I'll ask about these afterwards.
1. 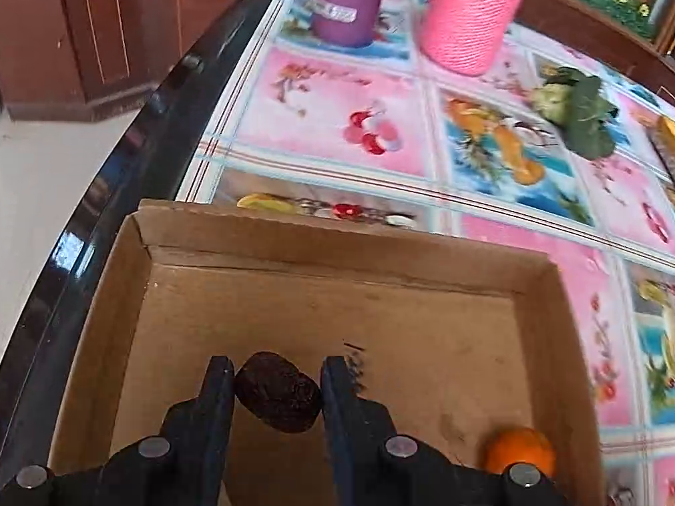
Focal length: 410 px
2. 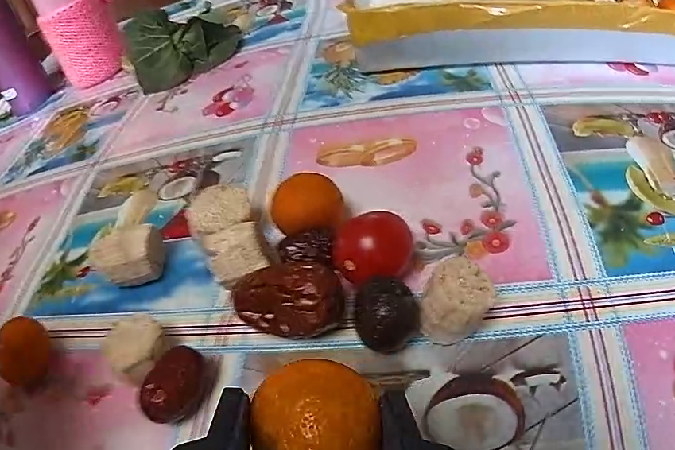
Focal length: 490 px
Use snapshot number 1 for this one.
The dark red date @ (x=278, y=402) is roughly 0.028 m across.
